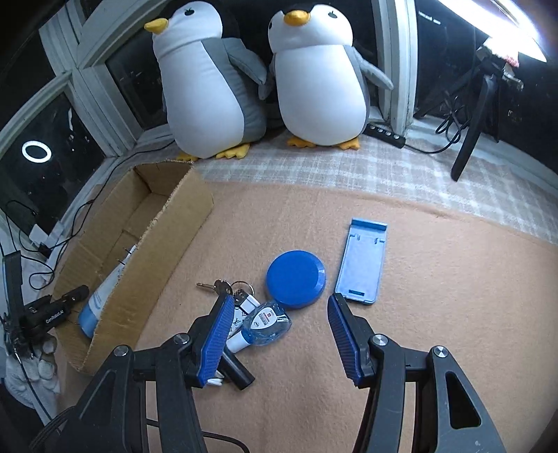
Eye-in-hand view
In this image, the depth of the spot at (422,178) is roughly 22 centimeters.
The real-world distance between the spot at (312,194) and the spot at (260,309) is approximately 14 centimeters.
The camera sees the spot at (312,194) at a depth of 24 centimeters.
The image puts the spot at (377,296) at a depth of 16 centimeters.
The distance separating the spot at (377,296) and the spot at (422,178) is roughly 17 centimeters.
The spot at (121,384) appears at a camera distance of 4 centimeters.
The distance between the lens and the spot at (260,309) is 16 centimeters.
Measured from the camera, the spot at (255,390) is 14 centimeters away.
